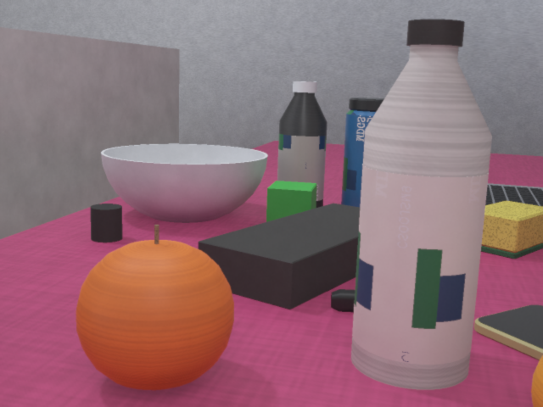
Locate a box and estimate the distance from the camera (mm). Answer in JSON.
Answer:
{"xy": [289, 255], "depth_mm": 480}

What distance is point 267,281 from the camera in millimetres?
478

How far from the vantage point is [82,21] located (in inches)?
176.49

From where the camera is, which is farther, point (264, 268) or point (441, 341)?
point (264, 268)

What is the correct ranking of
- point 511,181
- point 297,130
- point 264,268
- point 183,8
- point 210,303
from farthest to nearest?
point 183,8
point 511,181
point 297,130
point 264,268
point 210,303

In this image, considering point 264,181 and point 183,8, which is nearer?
point 264,181

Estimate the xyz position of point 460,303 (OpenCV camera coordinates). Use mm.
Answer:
(103, 54, 351)

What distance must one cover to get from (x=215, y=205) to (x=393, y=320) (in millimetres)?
378

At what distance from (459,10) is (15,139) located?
8.157 feet

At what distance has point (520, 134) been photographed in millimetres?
2958

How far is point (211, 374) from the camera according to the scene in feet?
1.199

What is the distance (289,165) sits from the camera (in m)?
0.796

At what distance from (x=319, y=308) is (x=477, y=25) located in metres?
2.834

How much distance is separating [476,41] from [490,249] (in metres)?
2.608

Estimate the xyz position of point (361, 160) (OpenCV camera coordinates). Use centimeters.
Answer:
(11.0, -5.3, 79.0)

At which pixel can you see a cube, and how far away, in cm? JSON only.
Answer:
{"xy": [289, 198], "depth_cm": 69.5}

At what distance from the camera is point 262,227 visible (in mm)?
565

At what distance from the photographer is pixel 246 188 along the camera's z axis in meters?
0.716

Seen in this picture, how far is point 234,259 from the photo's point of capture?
0.493 metres
